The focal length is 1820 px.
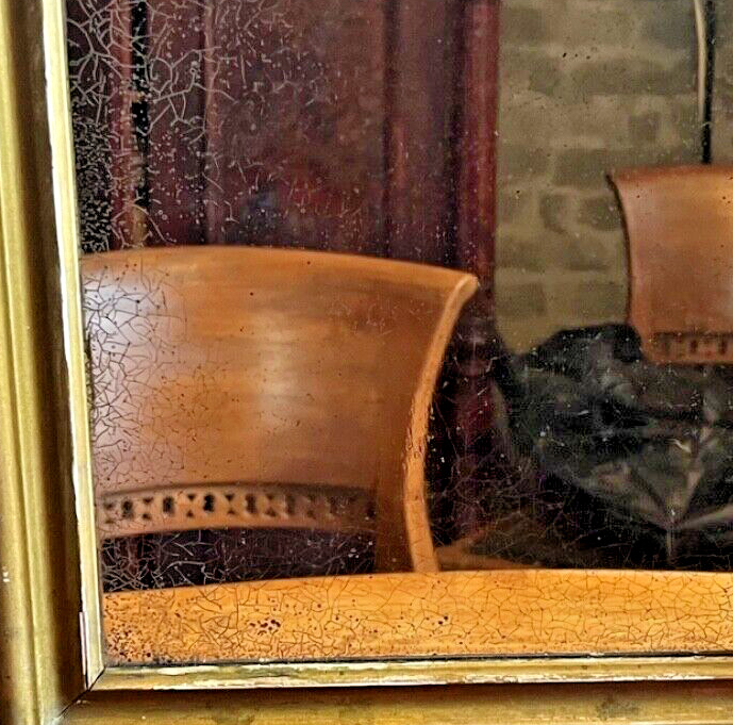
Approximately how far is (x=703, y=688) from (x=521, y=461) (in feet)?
0.46

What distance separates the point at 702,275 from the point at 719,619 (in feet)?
0.58

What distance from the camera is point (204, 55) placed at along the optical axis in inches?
28.1

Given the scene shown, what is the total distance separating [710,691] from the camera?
0.82 meters

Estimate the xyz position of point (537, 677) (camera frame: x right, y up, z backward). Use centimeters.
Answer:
(8, -14, -82)

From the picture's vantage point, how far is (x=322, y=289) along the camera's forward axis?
0.76 metres

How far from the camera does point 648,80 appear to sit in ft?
2.38

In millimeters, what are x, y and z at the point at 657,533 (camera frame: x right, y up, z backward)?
(129, -76, -798)

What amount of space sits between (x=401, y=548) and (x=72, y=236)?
201 mm

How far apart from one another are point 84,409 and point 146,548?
7 centimetres

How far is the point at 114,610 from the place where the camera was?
31.9 inches

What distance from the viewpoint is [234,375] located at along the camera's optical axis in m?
0.79

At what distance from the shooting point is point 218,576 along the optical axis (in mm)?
811

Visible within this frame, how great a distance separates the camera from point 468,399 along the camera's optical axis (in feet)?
2.55

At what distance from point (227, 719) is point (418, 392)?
0.17 meters

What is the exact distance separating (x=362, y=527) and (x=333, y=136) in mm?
185

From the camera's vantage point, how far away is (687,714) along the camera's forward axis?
0.82 metres

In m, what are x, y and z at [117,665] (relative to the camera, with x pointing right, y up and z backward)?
(-0.11, -0.14, -0.82)
